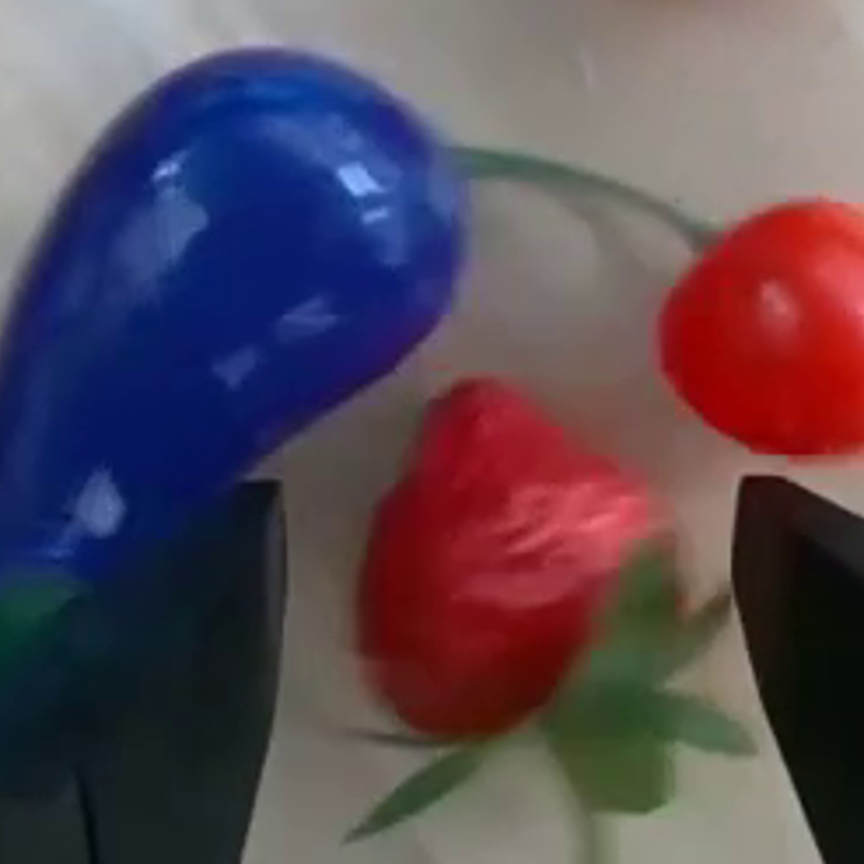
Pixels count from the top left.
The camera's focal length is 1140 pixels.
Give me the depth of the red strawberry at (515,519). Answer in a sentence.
The red strawberry at (515,519) is at a depth of 106 millimeters.
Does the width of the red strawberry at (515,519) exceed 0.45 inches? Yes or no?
yes
